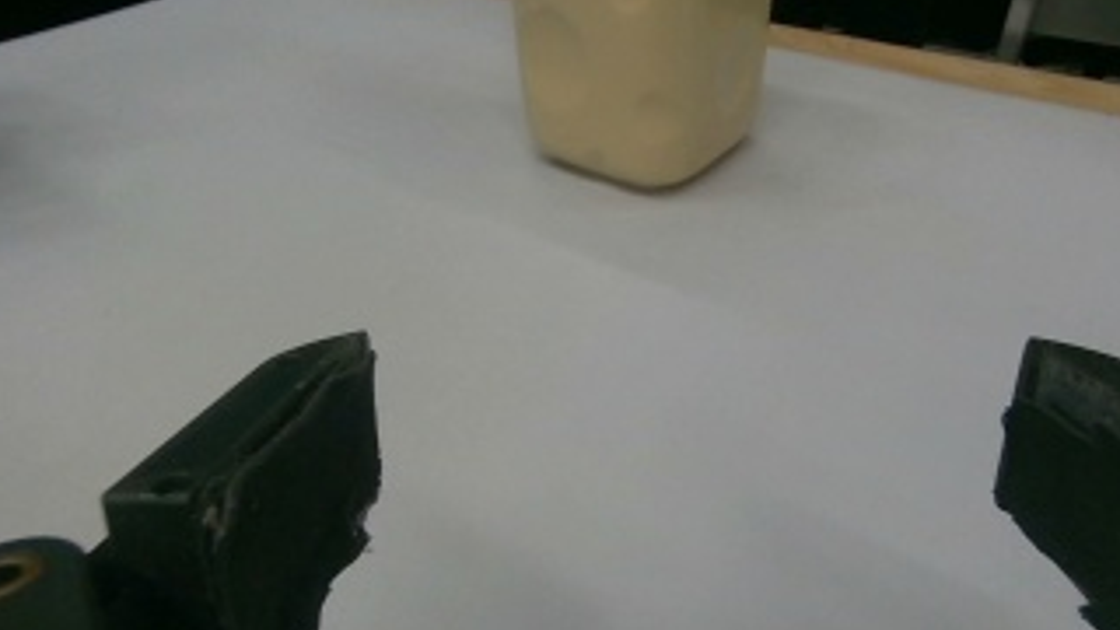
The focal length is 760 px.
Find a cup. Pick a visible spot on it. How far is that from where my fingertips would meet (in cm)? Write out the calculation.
Where the fingertips would meet: at (671, 379), depth ~ 11.2 cm
Cup: at (642, 36), depth ~ 26.1 cm
Ahead = object depth - fingertip depth = 26.1 - 11.2 = 14.9 cm
Right of the fingertips ~ 0.2 cm
Down from the fingertips ~ -10.9 cm
Total distance = sqrt(ahead**2 + right**2 + down**2) = sqrt(14.9**2 + 0.2**2 + (-10.9)**2) = 18.5 cm
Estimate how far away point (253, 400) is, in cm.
7.4
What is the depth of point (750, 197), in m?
0.303
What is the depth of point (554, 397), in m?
0.220
